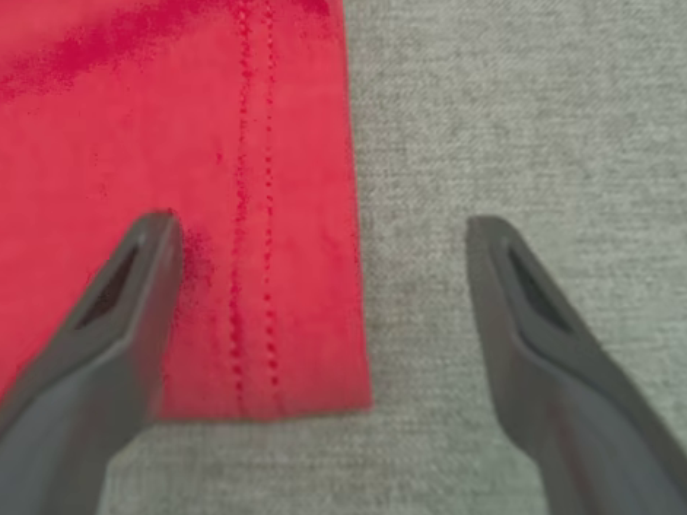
1. From this vantage point, how far off is the spot at [155, 26]? A rough figure will do. Tell me briefly.
Depth: 5 inches.
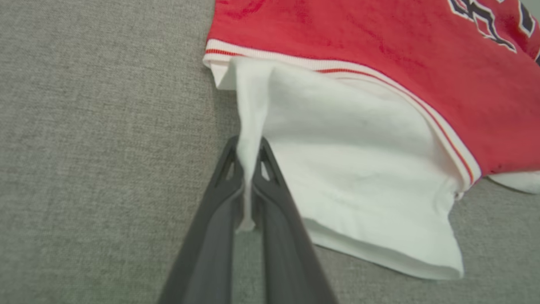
2. From this vantage point, how far off is the spot at [412, 119]? A rough figure will do. Tell me briefly.
Depth: 5 inches.
